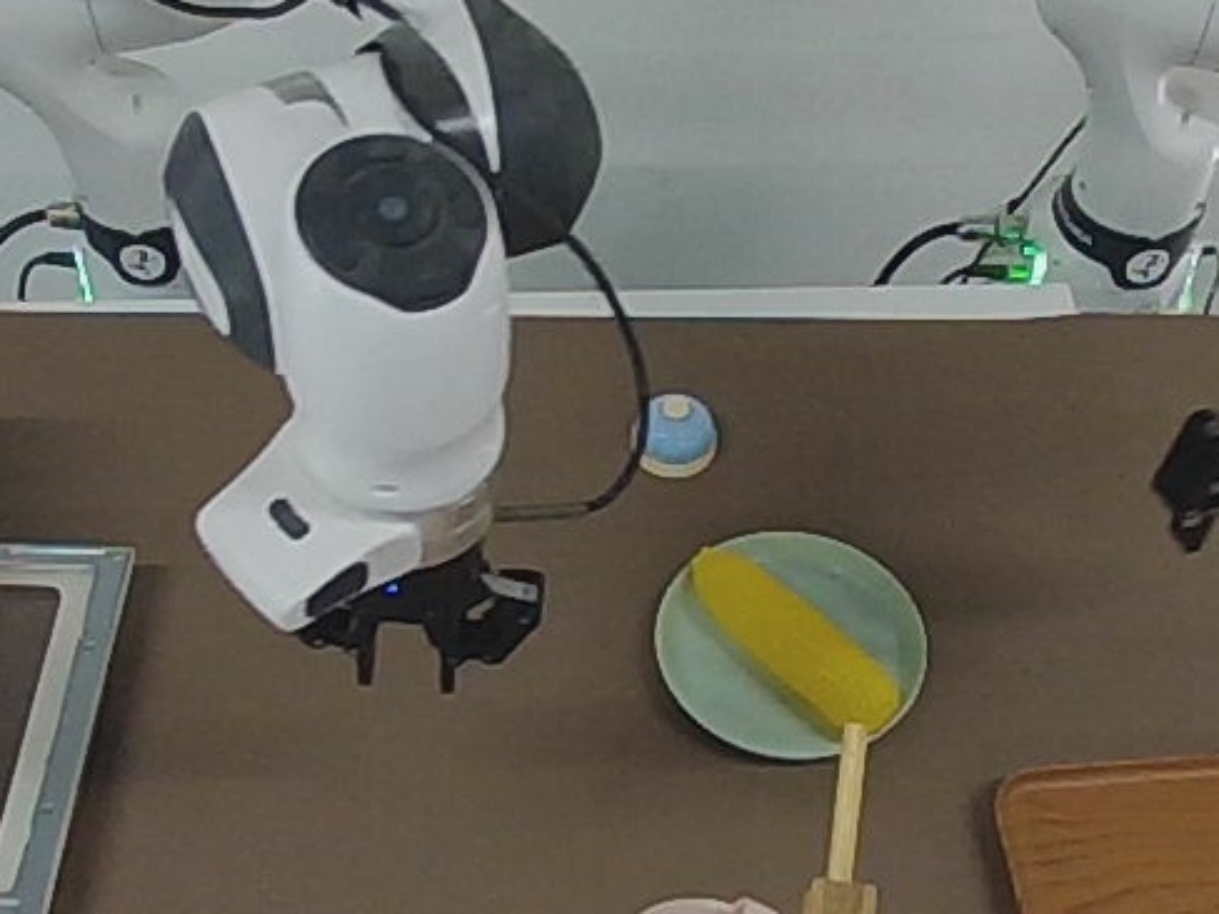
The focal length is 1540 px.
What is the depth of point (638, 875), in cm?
96.0
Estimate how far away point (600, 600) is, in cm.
108.3
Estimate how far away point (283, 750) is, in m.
1.007
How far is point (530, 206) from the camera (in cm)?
63.7
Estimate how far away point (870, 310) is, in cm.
125.6
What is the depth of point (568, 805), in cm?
98.7
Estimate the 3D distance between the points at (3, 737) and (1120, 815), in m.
0.722
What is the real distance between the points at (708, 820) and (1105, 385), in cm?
50.1
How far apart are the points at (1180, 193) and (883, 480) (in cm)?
36.9
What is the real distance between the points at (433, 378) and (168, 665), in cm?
55.6
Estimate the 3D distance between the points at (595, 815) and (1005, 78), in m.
1.212
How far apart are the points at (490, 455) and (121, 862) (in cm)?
46.7
